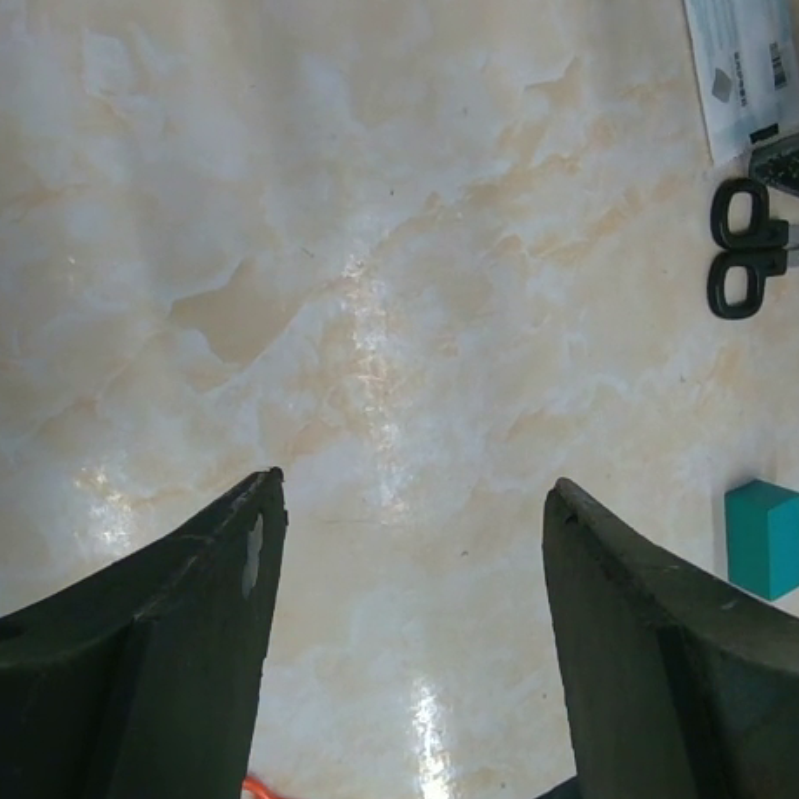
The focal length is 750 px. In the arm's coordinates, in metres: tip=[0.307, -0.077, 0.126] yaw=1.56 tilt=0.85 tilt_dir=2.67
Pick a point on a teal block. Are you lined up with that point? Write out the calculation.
Teal block: at (761, 505)
Going straight down, the gripper lands at: (253, 417)
Gap right in the picture ~ 0.238 m
Gap up in the picture ~ -0.056 m
Picture right, in the arm's axes = (cos(yaw), sin(yaw)) = (cos(1.56), sin(1.56)) = (0.011, 1.000)
Picture up, in the arm's axes = (-sin(yaw), cos(yaw)) = (-1.000, 0.011)
Move = gap right * picture right + gap up * picture up = 0.238 * (0.011, 1.000) + (-0.056) * (-1.000, 0.011) = (0.059, 0.237) m
Goal = tip + move = (0.307, -0.077) + (0.059, 0.237) = (0.366, 0.160) m
Distance to move = sqrt(0.059**2 + 0.237**2) = 0.244 m
Lined up (within 0.02 m)? 0.244 >= 0.02, so no
